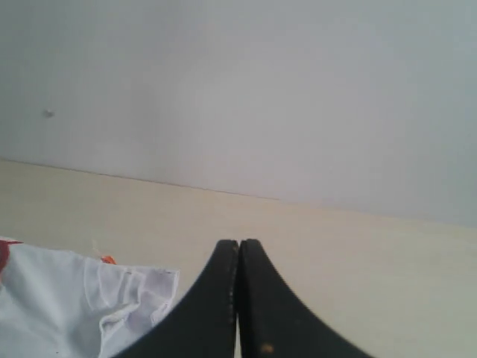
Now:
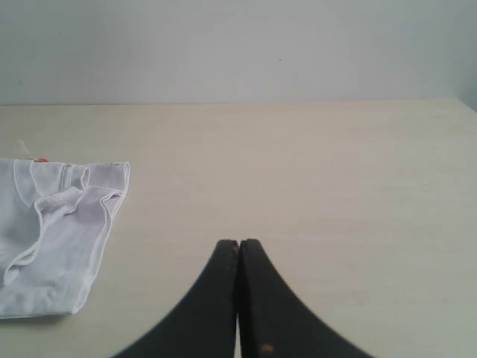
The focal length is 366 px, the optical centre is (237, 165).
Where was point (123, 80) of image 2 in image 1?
[183, 166]
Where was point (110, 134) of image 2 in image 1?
[165, 223]
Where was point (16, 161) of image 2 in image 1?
[87, 260]
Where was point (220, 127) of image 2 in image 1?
[263, 230]
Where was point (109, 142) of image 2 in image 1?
[163, 233]
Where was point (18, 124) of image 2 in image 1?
[88, 197]
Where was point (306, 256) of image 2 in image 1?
out of view
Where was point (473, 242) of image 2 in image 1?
out of view
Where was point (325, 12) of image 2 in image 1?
[377, 141]
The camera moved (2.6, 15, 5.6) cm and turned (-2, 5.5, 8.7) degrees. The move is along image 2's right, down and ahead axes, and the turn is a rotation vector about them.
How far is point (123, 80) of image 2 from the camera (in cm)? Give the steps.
Match in image 1: (183, 166)
Lens distortion: small
With the camera's turn undone = (183, 166) rotated by (2, -5.5, -8.7) degrees = (146, 164)
Parallax in y = 164 - 80 = 84 px
Pixels from centre = 164 - 165 = -1 px
Depth = (focal length * move down - pixels from centre * move ahead) / parallax = (366 * 15 - (-1) * 5.6) / 84 = (5490 - (-5.6)) / 84 = 5495.6 / 84 = 65.4 cm
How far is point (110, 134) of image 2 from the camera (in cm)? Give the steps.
Match in image 1: (165, 223)
Lens distortion: small
With the camera's turn undone = (165, 223) rotated by (2, -5.5, -8.7) degrees = (137, 224)
Parallax in y = 224 - 134 = 90 px
Pixels from centre = 224 - 165 = 59 px
Depth = (focal length * move down - pixels from centre * move ahead) / parallax = (366 * 15 - 59 * 5.6) / 90 = (5490 - 330.4) / 90 = 5159.6 / 90 = 57.3 cm
